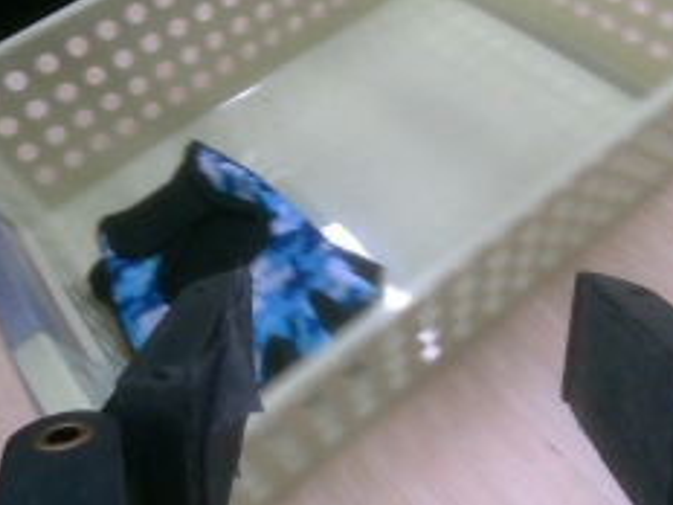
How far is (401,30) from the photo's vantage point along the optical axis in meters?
0.355

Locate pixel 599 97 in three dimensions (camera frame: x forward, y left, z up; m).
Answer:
(0.303, -0.127, 0.075)

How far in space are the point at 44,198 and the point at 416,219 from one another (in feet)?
0.605

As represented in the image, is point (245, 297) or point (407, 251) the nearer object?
point (245, 297)

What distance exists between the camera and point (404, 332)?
0.196 metres

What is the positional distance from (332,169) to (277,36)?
88 mm

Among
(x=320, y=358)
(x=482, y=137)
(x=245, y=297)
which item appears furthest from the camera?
(x=482, y=137)

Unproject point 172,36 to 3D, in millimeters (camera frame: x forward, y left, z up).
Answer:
(309, 79, 104)

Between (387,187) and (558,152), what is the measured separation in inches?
3.17

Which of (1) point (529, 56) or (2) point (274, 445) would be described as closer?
(2) point (274, 445)

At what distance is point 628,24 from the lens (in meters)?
0.295

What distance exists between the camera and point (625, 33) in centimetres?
29.9

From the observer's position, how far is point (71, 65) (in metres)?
0.288

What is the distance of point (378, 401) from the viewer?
221mm

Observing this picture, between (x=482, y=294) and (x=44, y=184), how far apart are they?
0.728 ft

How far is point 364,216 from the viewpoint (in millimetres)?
290

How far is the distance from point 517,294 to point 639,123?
0.078 meters

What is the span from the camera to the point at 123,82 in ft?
1.009

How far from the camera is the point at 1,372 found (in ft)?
0.913

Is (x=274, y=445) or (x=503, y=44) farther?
(x=503, y=44)

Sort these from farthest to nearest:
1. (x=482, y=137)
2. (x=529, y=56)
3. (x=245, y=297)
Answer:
1. (x=529, y=56)
2. (x=482, y=137)
3. (x=245, y=297)

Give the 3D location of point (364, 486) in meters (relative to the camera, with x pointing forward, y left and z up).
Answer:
(0.225, -0.010, -0.084)

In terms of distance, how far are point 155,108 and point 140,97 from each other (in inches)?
0.41
